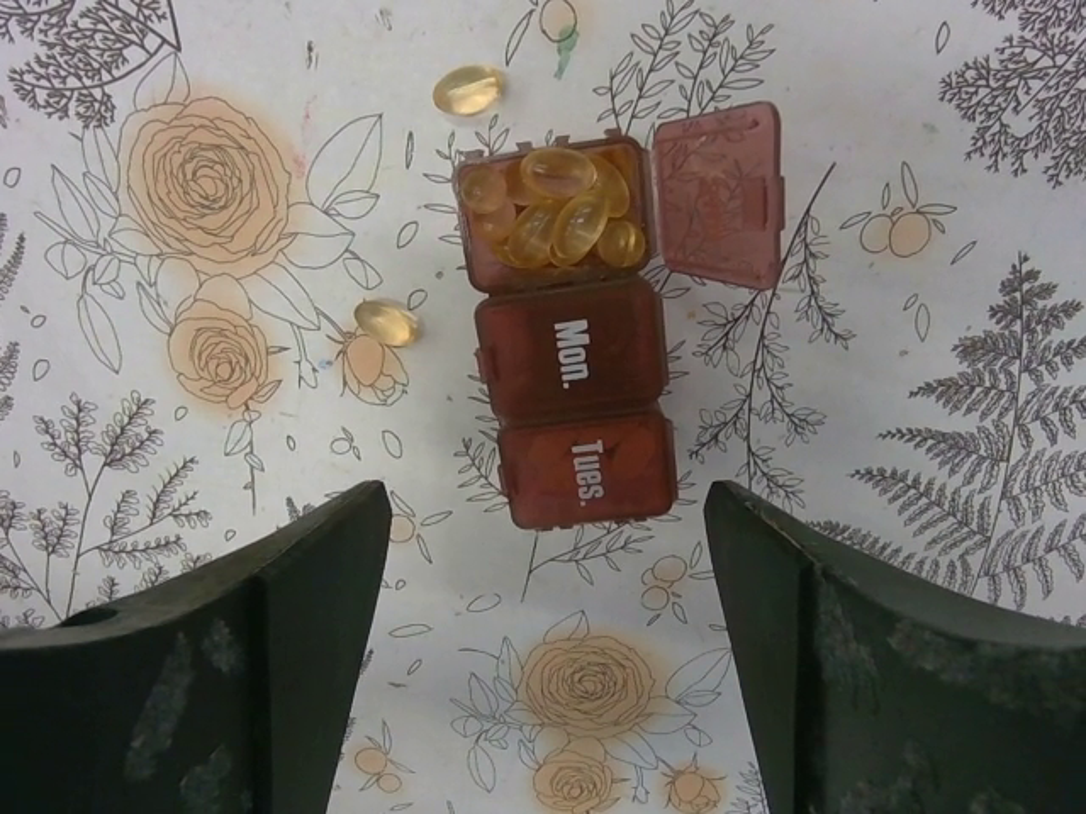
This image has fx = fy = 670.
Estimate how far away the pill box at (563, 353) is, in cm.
14.3
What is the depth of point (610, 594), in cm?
19.2
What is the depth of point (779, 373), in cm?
16.8
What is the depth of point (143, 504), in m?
0.185
